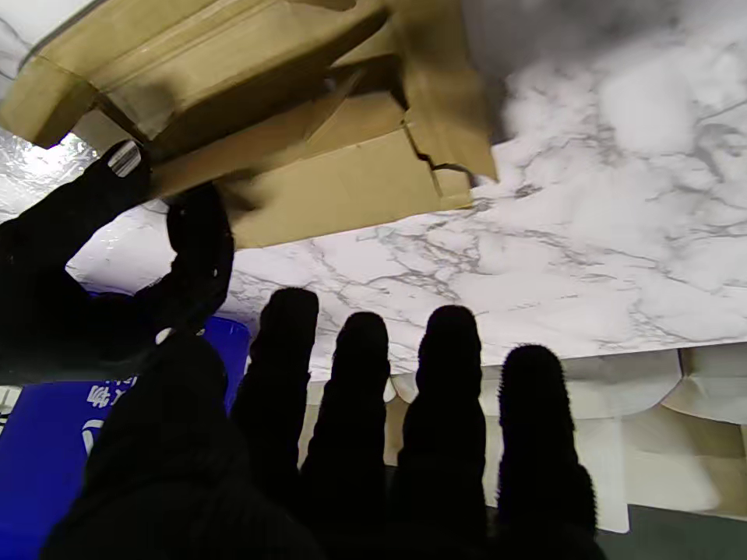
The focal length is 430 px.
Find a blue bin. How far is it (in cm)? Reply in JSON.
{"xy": [26, 488], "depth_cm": 34.4}
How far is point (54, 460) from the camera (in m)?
0.358
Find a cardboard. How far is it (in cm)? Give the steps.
Position in the image: (300, 101)
Endpoints: (1, 123), (488, 123)
Size in pixels = 488 − 1 = 487 px
True size ≈ 21.0 cm
Depth = focal length × true size / size in pixels = 430 × 21.0 / 487 = 18.5 cm
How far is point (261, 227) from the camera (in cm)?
23.8
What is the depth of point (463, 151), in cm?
18.3
